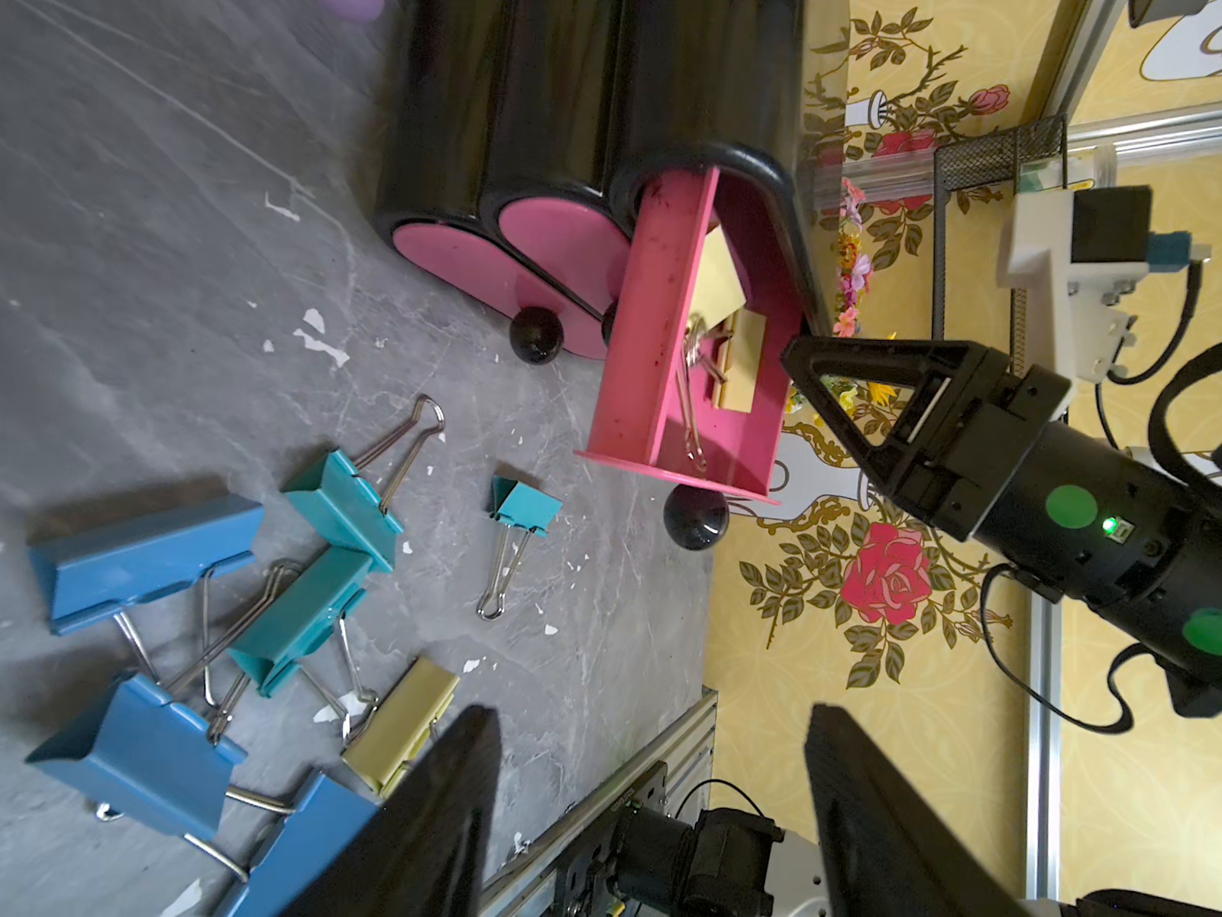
> I'm trying to figure out the layout here. Is the black knob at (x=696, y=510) on the left or the right of the pale yellow binder clip at (x=400, y=727) in the photo?
Right.
> With the pale yellow binder clip at (x=400, y=727) as the fixed target, is the black knob moved down or up in the image?
Down.
> Hey, can you tell me if the teal clip at (x=324, y=597) is narrower than 3.7 cm?
Yep.
> The location of the pale yellow binder clip at (x=400, y=727): how do I move the teal clip at (x=324, y=597) there, using the camera's left/right, up/down and forward/back?
Right by 1.0 cm, down by 6.9 cm, forward by 4.1 cm.
> Is the black knob too wide to go between the gripper's fingers at their full opening of 1 cm?
Yep.
